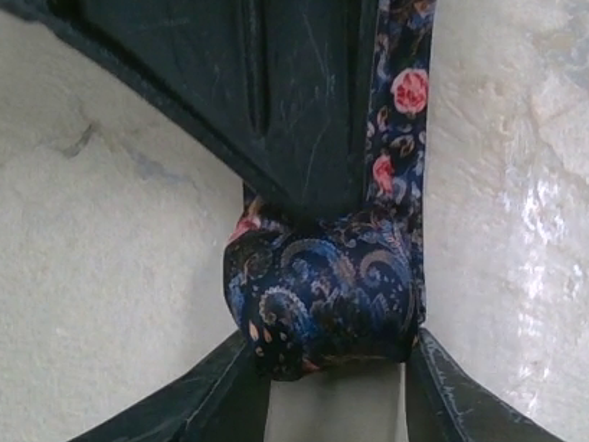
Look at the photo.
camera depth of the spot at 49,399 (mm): 162
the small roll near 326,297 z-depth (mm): 128
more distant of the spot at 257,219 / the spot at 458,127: spot at 458,127
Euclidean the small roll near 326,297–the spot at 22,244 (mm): 90
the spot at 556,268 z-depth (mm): 168
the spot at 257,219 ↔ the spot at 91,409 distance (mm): 66
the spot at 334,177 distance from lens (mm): 131
